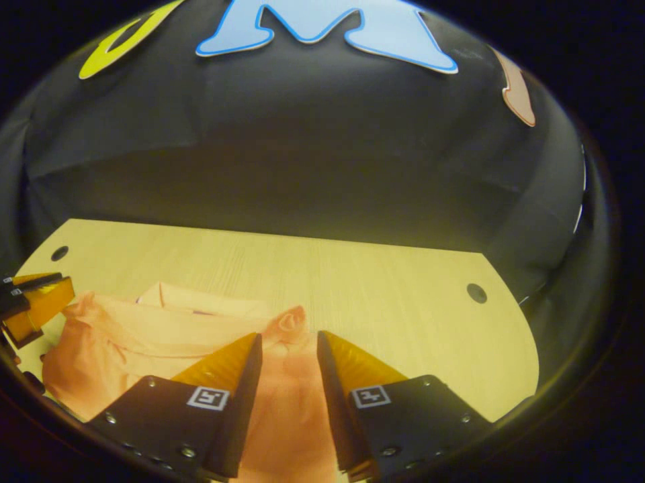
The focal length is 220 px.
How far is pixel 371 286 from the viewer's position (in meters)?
0.296

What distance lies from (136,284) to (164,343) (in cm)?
12.0

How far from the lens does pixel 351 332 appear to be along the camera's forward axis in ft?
0.744

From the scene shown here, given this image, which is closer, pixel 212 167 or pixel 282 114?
pixel 282 114

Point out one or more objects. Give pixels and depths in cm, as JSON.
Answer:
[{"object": "shirt", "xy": [147, 335], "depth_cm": 14.8}, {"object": "table", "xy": [382, 288], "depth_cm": 29.5}]

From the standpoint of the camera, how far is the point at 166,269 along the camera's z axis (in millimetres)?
243

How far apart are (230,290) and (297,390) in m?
0.158

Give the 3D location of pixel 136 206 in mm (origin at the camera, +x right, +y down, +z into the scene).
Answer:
(-341, -79, 284)

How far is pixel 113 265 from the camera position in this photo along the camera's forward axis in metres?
0.213

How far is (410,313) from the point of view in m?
0.263

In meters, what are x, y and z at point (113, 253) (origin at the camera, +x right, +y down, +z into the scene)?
(-0.346, 0.020, 0.231)

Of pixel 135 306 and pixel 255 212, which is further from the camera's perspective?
pixel 255 212

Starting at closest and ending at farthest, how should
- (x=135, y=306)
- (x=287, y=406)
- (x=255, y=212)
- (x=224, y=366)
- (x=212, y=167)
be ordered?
(x=224, y=366) → (x=287, y=406) → (x=135, y=306) → (x=212, y=167) → (x=255, y=212)

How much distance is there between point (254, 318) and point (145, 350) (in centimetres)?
13.5

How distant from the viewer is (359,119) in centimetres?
23.3

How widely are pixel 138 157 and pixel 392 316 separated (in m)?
0.468

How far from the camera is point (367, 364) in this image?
0.321ft

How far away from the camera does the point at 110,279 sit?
0.190m
